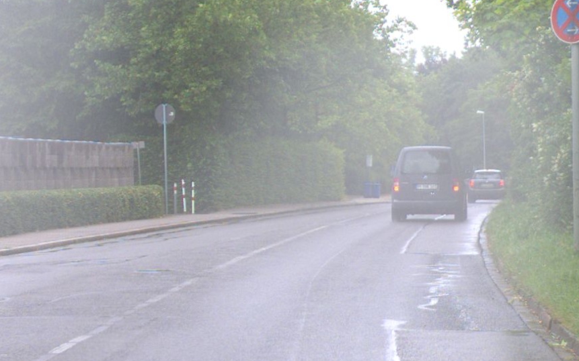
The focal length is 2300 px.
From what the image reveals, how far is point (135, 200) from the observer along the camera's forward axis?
58.5 metres

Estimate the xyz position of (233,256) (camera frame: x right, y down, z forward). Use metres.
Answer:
(-0.81, 1.09, 33.11)

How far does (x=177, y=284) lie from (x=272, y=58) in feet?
154

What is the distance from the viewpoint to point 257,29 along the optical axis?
2847 inches

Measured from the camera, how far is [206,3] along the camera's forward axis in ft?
241

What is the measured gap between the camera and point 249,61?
239ft

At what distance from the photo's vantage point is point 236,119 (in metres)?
76.0

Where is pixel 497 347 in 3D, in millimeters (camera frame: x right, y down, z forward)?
(1619, 1294, 17918)

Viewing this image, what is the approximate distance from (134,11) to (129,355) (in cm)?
5750

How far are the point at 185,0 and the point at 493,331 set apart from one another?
55231 mm

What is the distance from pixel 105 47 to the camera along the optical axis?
250 feet

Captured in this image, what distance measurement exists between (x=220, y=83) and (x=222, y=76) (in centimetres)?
57

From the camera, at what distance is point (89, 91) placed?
75644 millimetres

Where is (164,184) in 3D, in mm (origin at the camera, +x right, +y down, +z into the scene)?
(-3387, 109, 62656)

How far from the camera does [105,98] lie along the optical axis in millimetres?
76251

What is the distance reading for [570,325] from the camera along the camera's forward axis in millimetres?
20151

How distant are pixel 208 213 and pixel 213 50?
10.00 meters
